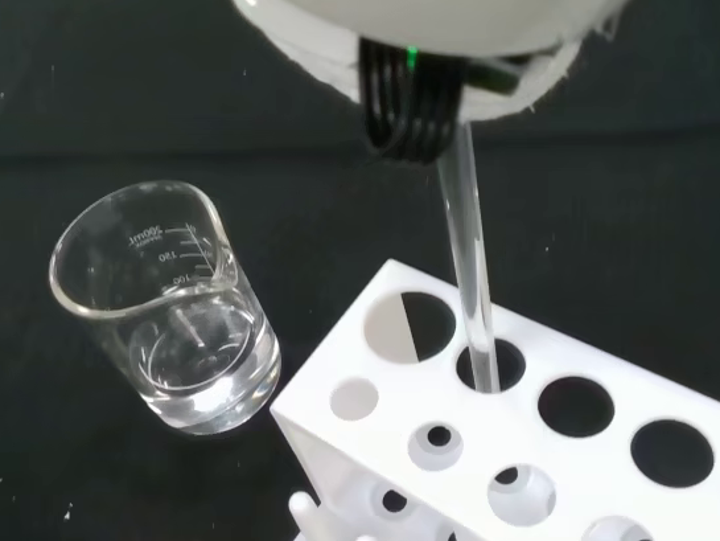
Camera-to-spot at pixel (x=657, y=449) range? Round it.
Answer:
32 centimetres
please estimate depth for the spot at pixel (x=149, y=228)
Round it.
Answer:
34 centimetres
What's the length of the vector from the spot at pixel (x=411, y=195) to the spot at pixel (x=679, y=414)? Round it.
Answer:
22 centimetres
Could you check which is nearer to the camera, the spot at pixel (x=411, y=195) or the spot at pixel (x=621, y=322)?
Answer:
the spot at pixel (x=621, y=322)
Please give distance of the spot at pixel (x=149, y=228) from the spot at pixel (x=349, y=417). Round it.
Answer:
13 centimetres
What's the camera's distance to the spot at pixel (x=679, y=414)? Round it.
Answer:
23 centimetres
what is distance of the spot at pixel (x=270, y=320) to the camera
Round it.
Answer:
40 centimetres
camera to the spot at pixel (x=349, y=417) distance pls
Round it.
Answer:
26 centimetres
